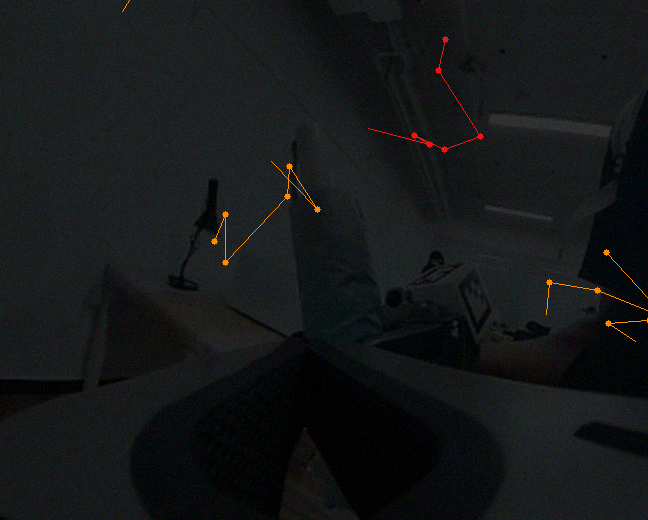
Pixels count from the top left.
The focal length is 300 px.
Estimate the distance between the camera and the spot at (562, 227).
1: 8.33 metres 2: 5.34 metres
2: 5.34 metres
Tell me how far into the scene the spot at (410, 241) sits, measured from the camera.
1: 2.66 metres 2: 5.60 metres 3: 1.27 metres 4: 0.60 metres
2: 5.60 metres
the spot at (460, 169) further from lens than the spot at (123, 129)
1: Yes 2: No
1: Yes
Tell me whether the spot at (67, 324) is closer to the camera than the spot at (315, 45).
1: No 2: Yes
2: Yes
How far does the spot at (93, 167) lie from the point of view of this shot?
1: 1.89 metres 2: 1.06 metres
2: 1.06 metres
